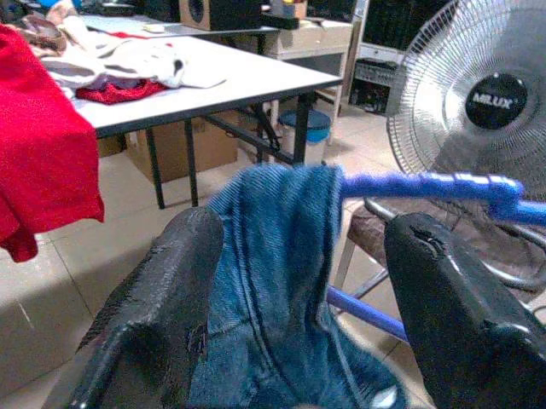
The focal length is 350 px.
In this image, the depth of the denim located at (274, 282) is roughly 12.4 cm.
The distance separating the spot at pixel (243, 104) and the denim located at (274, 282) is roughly 60.7 cm.
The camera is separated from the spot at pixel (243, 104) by 68.3 cm.
